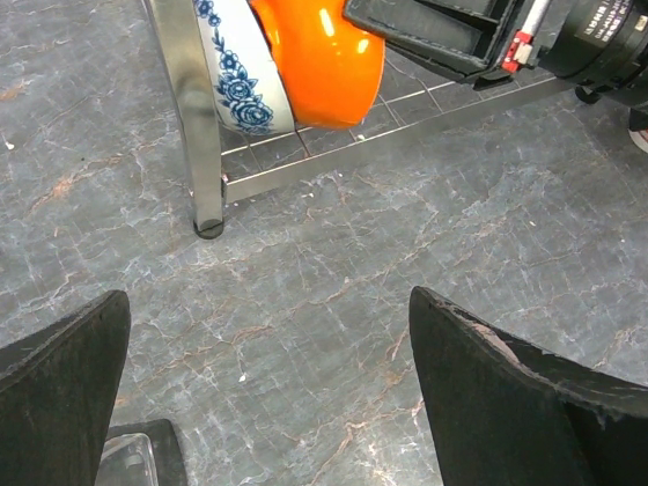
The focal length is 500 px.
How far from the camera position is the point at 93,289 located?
0.344 meters

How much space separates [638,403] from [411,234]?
338 mm

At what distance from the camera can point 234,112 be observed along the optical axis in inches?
12.02

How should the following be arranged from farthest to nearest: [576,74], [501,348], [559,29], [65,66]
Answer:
[65,66]
[576,74]
[559,29]
[501,348]

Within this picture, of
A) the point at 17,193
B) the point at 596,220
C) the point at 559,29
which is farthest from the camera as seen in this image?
the point at 596,220

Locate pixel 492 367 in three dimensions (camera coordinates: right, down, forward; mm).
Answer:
(31, 23, 96)

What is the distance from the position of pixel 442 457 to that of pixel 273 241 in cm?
27.3

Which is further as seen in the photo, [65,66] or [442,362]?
[65,66]

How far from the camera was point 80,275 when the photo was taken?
346mm

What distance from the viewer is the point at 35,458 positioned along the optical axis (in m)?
0.085

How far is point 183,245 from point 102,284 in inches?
2.53

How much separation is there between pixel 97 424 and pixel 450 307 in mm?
91

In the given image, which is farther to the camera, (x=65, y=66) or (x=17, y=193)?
(x=65, y=66)

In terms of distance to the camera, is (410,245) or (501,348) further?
(410,245)

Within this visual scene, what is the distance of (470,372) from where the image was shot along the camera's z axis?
0.107m

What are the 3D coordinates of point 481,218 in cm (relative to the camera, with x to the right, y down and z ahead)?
(12.8, -2.1, 42.6)

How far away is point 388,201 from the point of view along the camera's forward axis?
414 millimetres

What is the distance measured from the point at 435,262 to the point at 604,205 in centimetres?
16.8

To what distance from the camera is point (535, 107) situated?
478mm

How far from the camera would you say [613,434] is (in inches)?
2.51

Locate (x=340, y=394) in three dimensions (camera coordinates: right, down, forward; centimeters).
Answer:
(1.1, 10.6, 35.4)

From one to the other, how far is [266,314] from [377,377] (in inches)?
3.59

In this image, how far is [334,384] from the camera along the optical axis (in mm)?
355
